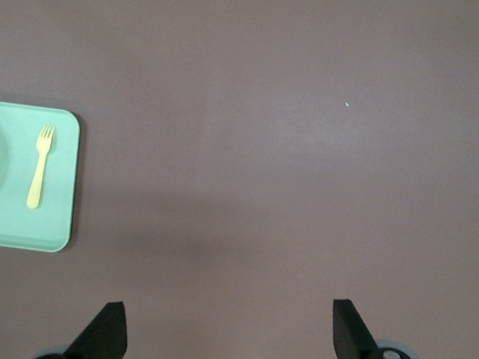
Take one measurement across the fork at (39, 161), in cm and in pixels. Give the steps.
Physical size ≈ 15.8 cm
Endpoints: (30, 207), (47, 124)
Apparent size = sqrt((47 - 30)^2 + (207 - 124)^2) = 85 px
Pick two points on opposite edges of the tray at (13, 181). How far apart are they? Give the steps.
Physical size ≈ 26.7 cm
Endpoints: (8, 246), (20, 105)
Apparent size = sqrt((20 - 8)^2 + (246 - 105)^2) = 142 px
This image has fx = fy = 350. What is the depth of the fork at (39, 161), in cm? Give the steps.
Depth = focal length * physical size / apparent size = 350 * 15.8 / 85 = 65.1 cm
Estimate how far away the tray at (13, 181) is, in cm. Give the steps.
Depth = focal length * physical size / apparent size = 350 * 26.7 / 142 = 65.8 cm
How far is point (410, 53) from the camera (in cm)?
63.0
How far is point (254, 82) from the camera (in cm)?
63.7
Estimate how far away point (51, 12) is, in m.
0.634
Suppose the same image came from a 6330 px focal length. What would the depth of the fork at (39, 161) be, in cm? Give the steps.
Depth = focal length * physical size / apparent size = 6330 * 15.8 / 85 = 1176.6 cm
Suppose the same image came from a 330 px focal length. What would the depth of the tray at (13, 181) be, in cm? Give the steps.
Depth = focal length * physical size / apparent size = 330 * 26.7 / 142 = 62.0 cm
